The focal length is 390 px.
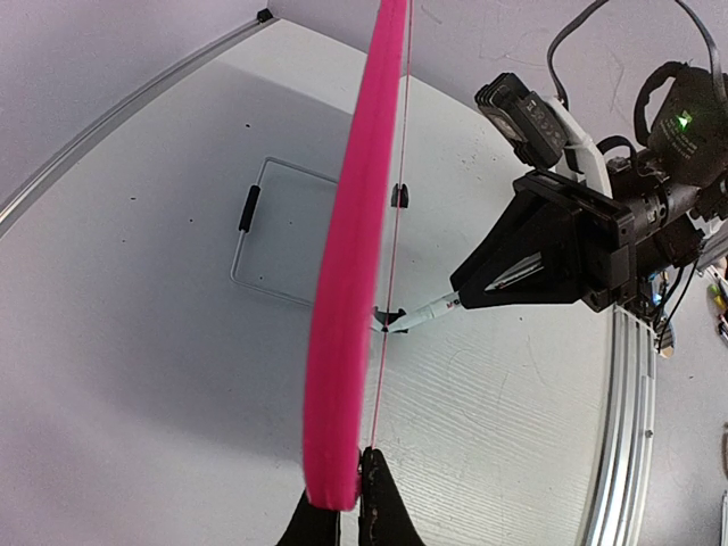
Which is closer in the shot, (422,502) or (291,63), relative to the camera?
(422,502)

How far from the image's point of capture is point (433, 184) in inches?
19.22

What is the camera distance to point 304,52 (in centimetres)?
56.9

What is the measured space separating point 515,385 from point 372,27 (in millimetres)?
617

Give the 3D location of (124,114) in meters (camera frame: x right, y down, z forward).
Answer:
(-0.293, -0.194, 0.410)

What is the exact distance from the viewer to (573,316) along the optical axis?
0.45 metres

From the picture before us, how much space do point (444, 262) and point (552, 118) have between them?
0.26 metres

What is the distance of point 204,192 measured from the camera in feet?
1.26

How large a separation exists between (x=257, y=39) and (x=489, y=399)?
2.062ft

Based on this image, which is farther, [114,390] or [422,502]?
[422,502]

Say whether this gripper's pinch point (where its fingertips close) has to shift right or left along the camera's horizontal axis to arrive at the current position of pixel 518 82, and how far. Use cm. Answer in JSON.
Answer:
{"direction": "right", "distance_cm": 8.6}

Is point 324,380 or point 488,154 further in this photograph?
point 488,154

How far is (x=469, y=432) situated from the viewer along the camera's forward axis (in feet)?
1.11

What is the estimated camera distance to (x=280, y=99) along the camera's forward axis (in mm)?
490

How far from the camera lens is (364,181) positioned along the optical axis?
1.90 inches

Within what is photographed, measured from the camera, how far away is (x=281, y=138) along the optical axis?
1.485ft

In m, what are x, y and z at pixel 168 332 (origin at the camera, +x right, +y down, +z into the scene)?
(-0.159, 0.057, 0.304)

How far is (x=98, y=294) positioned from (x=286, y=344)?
18.1 cm

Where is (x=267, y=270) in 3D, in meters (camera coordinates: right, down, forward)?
(-0.082, 0.004, 0.361)

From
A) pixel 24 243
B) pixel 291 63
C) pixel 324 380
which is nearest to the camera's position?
pixel 324 380

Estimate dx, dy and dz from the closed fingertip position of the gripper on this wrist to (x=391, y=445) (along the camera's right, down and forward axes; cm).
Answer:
(3.3, 10.5, 21.9)

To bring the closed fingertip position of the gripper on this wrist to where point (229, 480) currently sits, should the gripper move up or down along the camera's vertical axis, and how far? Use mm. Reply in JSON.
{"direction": "down", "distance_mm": 116}

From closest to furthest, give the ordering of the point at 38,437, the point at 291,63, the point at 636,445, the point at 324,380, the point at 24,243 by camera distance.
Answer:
1. the point at 324,380
2. the point at 38,437
3. the point at 24,243
4. the point at 636,445
5. the point at 291,63

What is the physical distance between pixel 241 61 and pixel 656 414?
796mm

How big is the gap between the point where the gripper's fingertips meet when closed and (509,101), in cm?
17.6

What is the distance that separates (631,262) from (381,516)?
204 millimetres

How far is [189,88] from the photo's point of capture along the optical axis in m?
0.46
